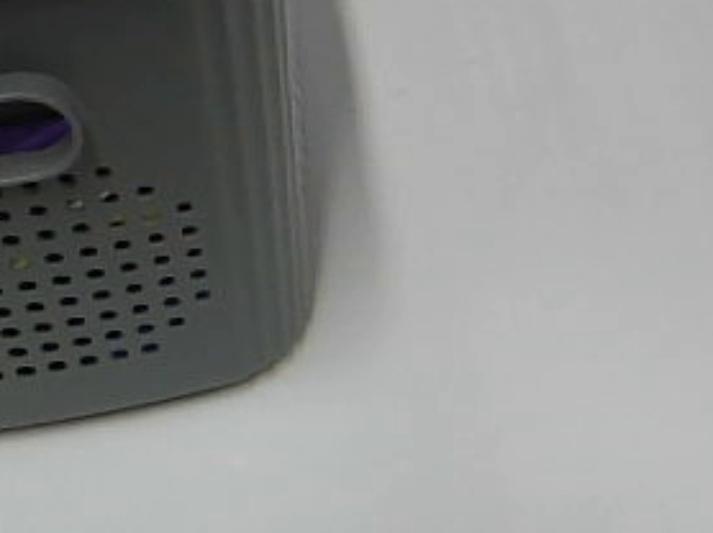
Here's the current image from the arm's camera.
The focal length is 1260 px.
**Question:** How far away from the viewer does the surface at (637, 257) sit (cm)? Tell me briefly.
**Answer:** 47.5 centimeters from the camera.

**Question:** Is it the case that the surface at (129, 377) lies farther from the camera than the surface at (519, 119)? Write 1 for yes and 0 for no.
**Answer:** 0

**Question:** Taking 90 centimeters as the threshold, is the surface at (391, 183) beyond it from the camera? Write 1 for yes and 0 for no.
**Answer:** 0

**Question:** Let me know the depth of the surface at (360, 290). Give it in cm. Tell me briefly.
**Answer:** Somewhere near 47.1 centimeters.

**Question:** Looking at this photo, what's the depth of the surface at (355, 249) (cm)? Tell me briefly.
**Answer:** About 48.5 centimeters.

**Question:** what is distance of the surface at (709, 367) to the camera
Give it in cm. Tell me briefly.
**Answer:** I'd say 43.7 centimeters.

